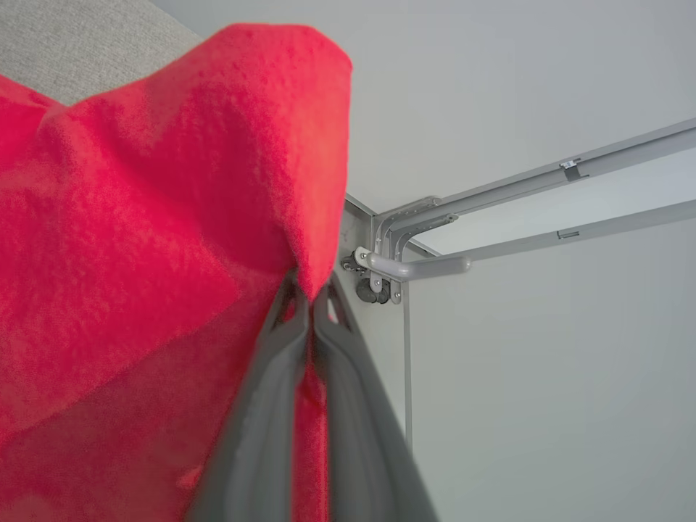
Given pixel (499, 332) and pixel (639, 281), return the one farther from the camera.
pixel (499, 332)
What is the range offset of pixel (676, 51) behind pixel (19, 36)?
36.4 cm
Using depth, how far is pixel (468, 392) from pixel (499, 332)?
13.5 cm
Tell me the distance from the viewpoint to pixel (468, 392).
73.2 cm
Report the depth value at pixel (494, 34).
49.8 cm
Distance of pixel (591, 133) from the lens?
67.0 cm
